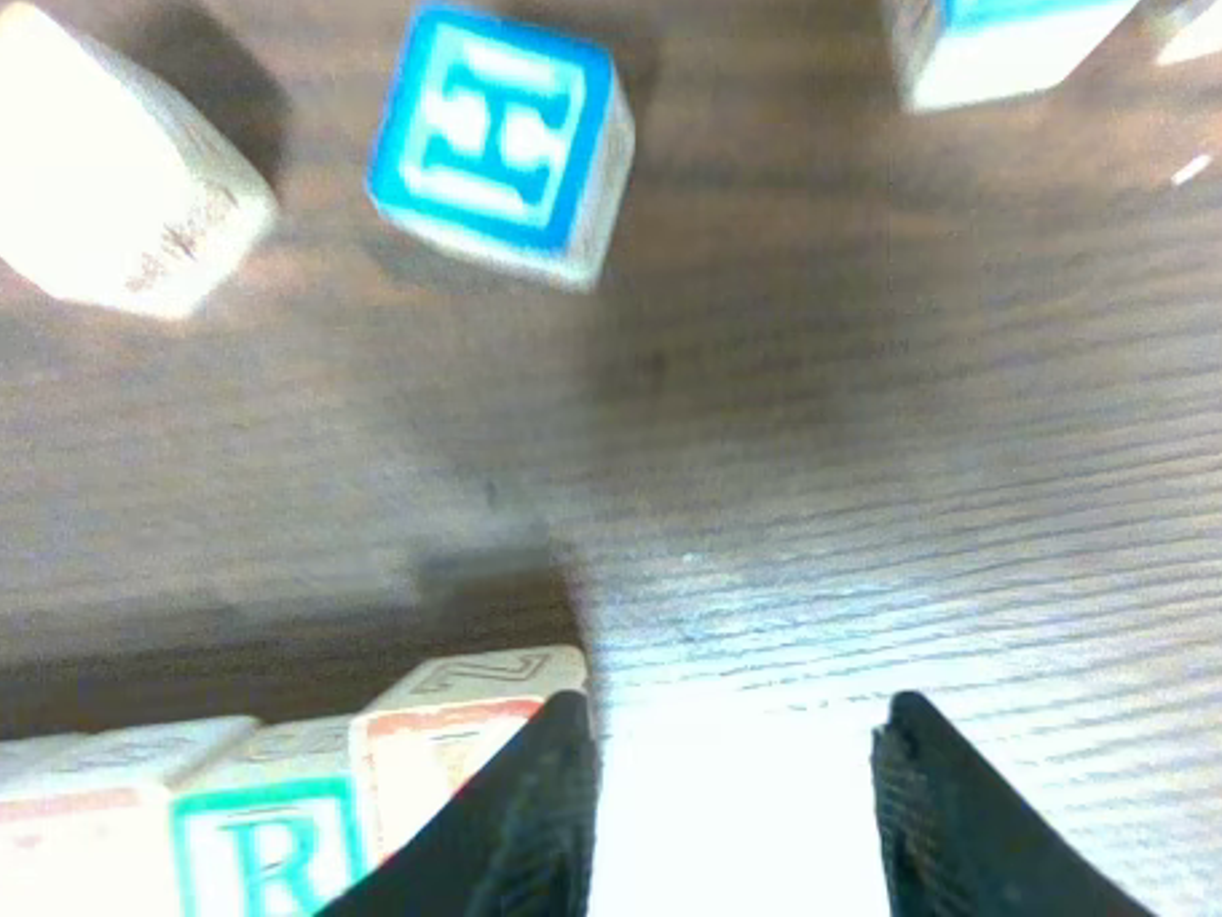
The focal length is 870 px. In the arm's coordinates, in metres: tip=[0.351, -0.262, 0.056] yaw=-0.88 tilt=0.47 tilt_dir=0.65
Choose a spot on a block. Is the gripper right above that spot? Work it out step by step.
Block: pixel (68, 154)
Going straight down, the gripper lands at: (714, 623)
Gap right in the picture ≈ -0.097 m
Gap up in the picture ≈ 0.075 m
Picture right, in the arm's axes = (cos(yaw), sin(yaw)) = (cos(-0.88), sin(-0.88)) = (0.637, -0.771)
Picture up, in the arm's axes = (-sin(yaw), cos(yaw)) = (0.771, 0.637)
Move = gap right · picture right + gap up · picture up = -0.097 · (0.637, -0.771) + 0.075 · (0.771, 0.637) = (-0.004, 0.123) m
Target = tip + move = (0.351, -0.262) + (-0.004, 0.123) = (0.347, -0.139) m
Distance to move = √((-0.004)² + 0.123²) = 0.123 m
Lined up (within 0.02 m)? 0.123 ≥ 0.02, so no
